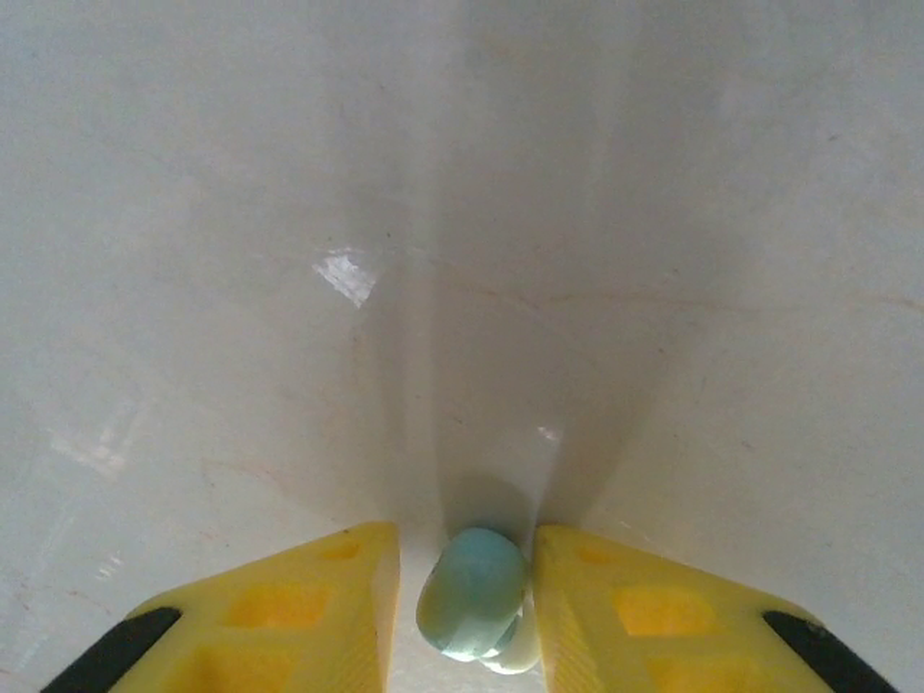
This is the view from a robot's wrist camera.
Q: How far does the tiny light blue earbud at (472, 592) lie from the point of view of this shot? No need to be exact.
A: The distance from the camera to the tiny light blue earbud at (472, 592) is 8 cm.
